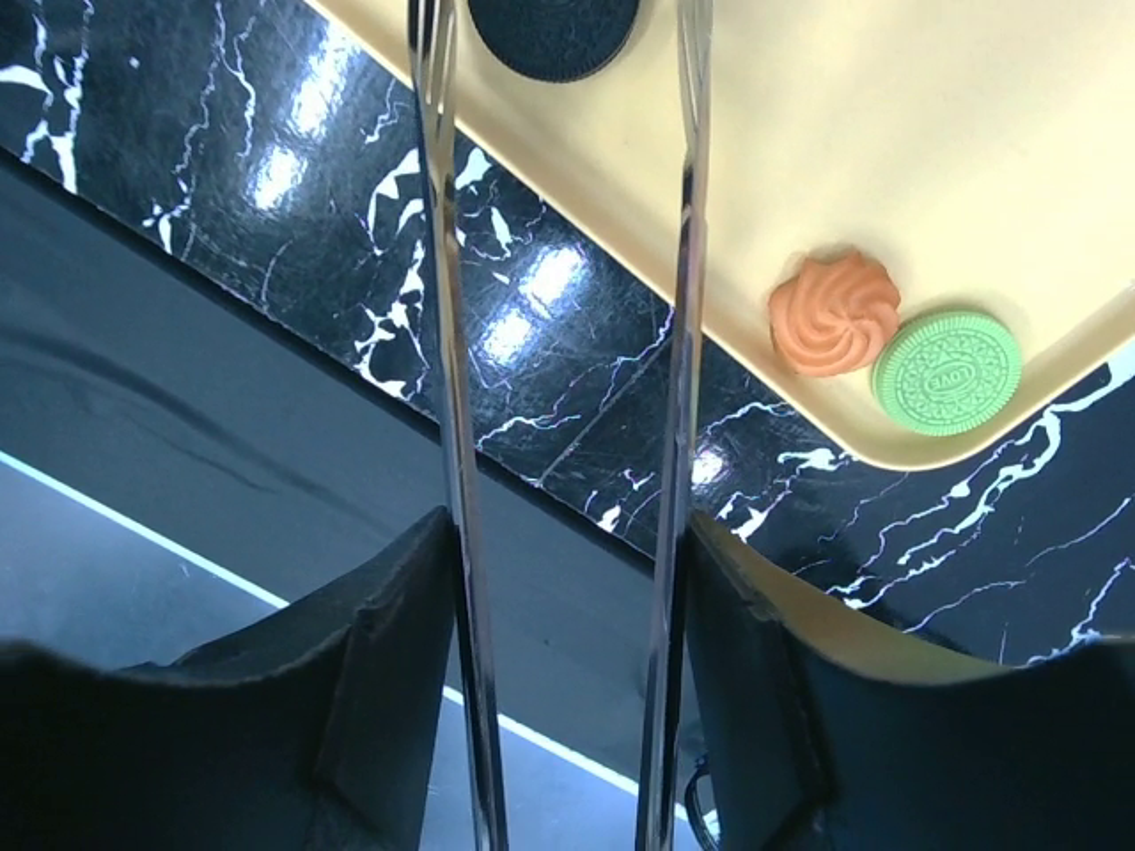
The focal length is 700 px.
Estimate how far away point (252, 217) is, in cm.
23.1
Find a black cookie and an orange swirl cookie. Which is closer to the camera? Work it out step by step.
Black cookie: pixel (550, 39), depth ≈ 18.4 cm
Orange swirl cookie: pixel (834, 314), depth ≈ 21.7 cm
Comparison: 18.4 < 21.7
Closer to the camera: black cookie
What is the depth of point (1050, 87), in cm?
19.1
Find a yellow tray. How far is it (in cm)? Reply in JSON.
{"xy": [951, 140], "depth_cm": 19.9}
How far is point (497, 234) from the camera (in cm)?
22.8
